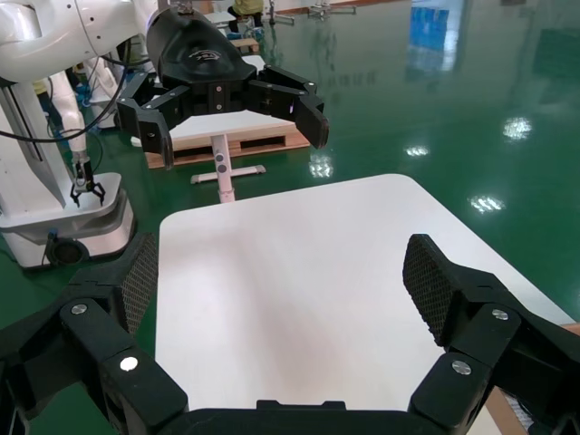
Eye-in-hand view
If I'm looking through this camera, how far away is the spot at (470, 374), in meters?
approximately 0.081 meters

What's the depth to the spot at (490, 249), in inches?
approximately 29.2 inches

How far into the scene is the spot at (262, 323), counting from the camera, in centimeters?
approximately 58.6 centimeters

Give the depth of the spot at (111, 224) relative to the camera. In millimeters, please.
approximately 890 millimeters

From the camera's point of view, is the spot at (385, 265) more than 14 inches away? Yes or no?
yes

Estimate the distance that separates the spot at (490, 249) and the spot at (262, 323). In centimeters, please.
approximately 44.4 centimeters

